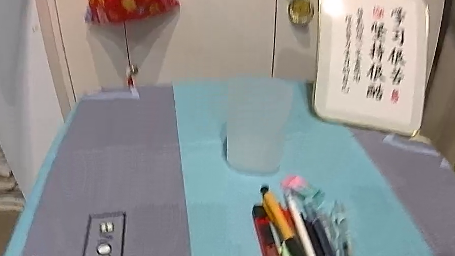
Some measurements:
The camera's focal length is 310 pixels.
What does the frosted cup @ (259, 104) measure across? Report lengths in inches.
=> 2.5 inches wide.
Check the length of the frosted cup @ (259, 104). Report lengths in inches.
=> 4.2 inches, roughly.
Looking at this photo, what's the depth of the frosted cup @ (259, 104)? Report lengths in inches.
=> Estimated at 11.4 inches.
